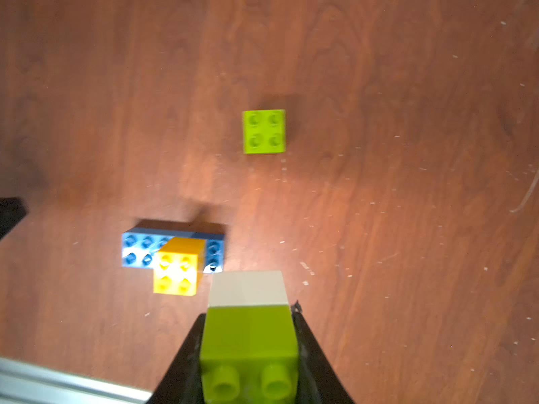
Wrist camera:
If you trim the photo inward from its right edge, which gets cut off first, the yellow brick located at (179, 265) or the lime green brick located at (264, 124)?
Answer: the lime green brick
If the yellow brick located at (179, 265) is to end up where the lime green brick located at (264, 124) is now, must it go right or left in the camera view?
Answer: right
